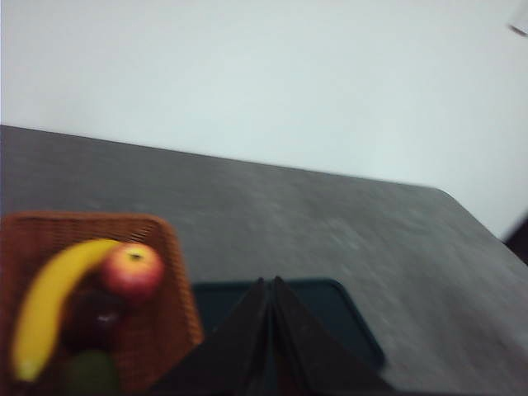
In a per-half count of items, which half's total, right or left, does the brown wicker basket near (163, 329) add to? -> Left.
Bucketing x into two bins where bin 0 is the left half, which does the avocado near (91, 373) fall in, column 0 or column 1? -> Column 0.
